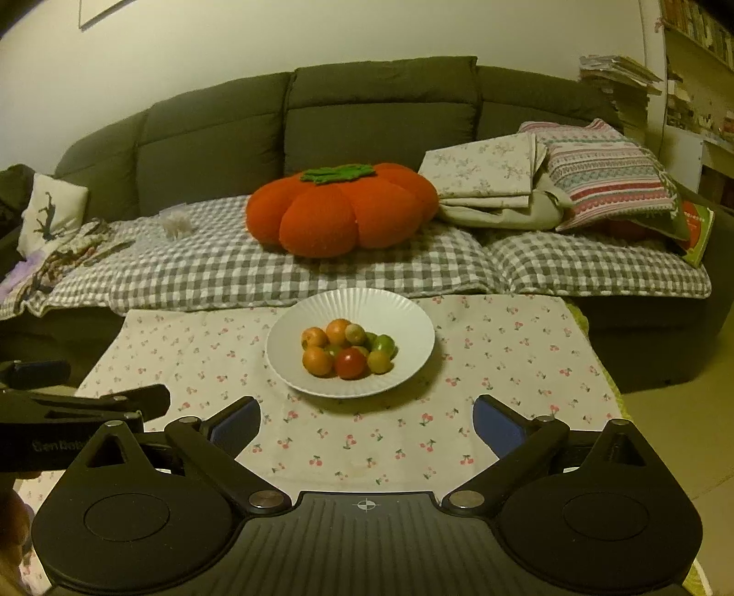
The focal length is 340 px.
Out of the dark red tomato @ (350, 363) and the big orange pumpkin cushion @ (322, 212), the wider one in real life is the big orange pumpkin cushion.
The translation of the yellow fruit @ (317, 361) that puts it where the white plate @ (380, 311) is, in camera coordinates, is 0.08 m right, 0.06 m up and 0.10 m forward.
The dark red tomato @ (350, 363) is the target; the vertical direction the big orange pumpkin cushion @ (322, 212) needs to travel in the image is down.
